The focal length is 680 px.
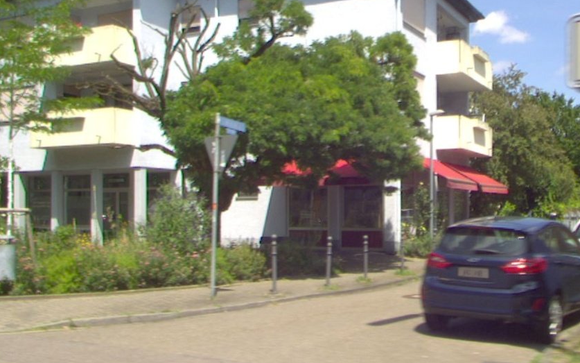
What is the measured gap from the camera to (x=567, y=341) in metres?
7.67

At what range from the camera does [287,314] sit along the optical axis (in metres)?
10.5

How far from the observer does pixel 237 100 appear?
48.2 feet

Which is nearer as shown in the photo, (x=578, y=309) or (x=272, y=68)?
(x=578, y=309)

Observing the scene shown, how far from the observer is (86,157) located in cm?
2685

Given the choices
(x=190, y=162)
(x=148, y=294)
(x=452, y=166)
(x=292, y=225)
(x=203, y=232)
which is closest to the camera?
(x=148, y=294)

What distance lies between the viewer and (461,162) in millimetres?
28403

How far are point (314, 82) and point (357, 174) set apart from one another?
462cm

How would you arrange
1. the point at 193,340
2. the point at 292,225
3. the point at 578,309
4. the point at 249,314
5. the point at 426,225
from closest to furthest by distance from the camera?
1. the point at 193,340
2. the point at 578,309
3. the point at 249,314
4. the point at 426,225
5. the point at 292,225

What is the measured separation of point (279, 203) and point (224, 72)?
32.3 ft

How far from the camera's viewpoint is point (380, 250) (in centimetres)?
2249

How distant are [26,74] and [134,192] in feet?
47.3

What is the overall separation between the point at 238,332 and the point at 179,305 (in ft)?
7.90

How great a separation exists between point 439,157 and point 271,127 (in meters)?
13.7

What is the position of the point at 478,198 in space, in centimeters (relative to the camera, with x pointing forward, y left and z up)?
(2733, -776, -68)

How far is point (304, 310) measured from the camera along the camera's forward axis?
36.1 feet

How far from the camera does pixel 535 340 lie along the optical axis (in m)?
8.08

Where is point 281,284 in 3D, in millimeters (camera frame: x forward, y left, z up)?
(14640, 157, -2118)

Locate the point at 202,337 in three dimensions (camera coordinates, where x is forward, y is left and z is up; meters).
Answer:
(8.57, 1.07, -1.87)

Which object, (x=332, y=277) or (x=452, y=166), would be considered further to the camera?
(x=452, y=166)

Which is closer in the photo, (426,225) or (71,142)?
(426,225)

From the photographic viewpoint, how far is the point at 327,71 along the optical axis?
16741mm

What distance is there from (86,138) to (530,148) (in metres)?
17.8
